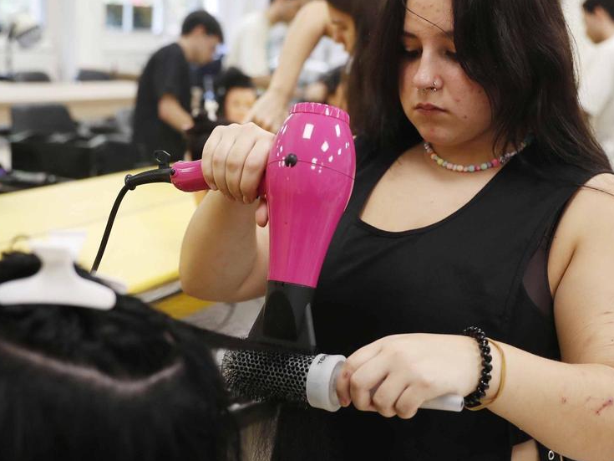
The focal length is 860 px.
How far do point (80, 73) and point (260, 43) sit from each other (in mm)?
814

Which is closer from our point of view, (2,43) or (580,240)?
(580,240)

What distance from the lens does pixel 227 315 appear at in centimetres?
158

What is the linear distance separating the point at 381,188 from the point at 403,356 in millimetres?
372

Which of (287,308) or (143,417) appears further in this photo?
(287,308)

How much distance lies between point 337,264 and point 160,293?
0.90 m

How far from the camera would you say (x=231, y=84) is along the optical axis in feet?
9.77

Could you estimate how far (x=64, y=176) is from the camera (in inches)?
101

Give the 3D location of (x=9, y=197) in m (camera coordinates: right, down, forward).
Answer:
(-0.79, -0.09, 2.24)

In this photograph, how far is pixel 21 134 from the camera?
256 centimetres

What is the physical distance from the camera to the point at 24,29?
2546 mm

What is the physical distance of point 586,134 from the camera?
3.38 ft

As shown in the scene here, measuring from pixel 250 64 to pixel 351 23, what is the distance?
5.85 feet

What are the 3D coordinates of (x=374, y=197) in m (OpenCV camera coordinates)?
(0.08, -0.04, 1.06)

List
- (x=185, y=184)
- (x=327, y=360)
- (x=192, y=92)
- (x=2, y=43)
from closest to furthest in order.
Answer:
1. (x=327, y=360)
2. (x=185, y=184)
3. (x=2, y=43)
4. (x=192, y=92)

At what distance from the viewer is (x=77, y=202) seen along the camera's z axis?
7.15ft

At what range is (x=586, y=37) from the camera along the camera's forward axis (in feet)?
17.2

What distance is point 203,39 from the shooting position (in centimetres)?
360

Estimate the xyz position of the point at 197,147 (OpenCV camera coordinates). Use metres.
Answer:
(-0.26, -0.20, 2.06)

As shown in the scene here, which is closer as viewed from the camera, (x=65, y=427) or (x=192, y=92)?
(x=65, y=427)

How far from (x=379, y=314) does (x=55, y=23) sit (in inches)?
96.2

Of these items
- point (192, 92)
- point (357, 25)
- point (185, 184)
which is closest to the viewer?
point (185, 184)

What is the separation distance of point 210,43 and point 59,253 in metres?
3.19
